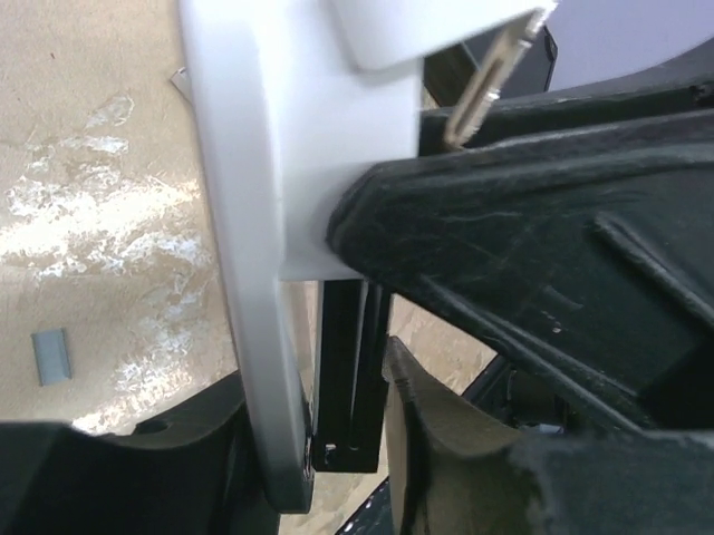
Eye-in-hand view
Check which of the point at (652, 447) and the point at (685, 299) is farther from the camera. The point at (685, 299) is further away.
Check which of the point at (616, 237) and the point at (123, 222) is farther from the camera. The point at (123, 222) is further away.
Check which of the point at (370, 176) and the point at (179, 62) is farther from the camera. The point at (179, 62) is further away.
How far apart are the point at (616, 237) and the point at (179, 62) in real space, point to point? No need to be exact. My estimate is 298mm.
